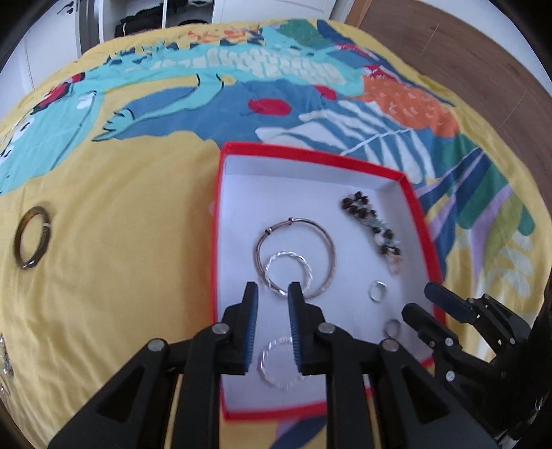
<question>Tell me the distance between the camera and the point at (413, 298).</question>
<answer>0.179 meters</answer>
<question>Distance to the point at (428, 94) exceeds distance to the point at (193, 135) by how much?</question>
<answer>0.114 meters</answer>
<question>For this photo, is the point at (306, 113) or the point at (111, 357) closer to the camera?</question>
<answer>the point at (111, 357)</answer>
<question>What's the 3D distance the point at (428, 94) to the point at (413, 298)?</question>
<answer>0.478 meters</answer>
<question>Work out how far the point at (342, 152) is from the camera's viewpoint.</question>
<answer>0.239 meters</answer>
